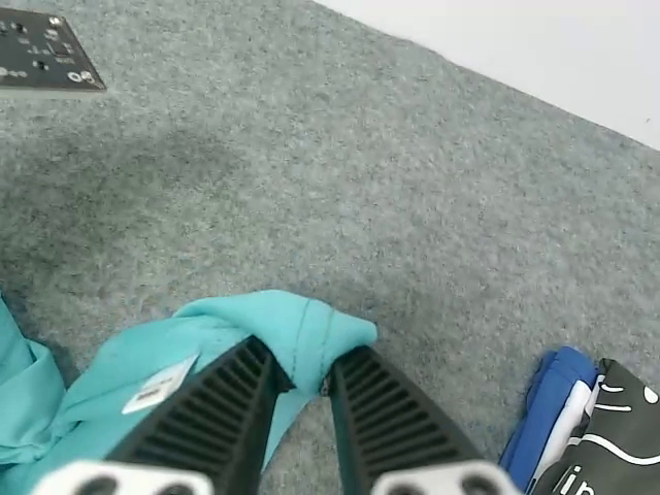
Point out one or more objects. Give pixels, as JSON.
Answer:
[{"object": "white label", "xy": [160, 390]}, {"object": "circuit board", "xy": [41, 54]}]

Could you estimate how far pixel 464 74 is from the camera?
1.300 ft

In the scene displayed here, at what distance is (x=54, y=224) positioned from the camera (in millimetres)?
256

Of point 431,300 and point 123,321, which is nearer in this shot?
point 123,321

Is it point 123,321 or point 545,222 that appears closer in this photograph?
point 123,321

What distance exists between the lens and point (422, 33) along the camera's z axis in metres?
0.404

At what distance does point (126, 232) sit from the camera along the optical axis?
0.265 metres

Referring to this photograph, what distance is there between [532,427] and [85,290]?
10.25 inches

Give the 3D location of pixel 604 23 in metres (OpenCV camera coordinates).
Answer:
(0.206, -0.175, 0.362)

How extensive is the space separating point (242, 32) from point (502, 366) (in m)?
0.297

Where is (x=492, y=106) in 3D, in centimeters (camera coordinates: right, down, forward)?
(12.7, -11.8, 38.9)

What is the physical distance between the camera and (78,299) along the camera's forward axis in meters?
0.245

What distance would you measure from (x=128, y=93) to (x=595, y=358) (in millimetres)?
357

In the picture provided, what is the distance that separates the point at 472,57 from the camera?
41.1 cm

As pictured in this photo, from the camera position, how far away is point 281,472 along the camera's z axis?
0.790 ft

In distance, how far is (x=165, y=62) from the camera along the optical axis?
0.315m

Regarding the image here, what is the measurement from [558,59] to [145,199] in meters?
0.349
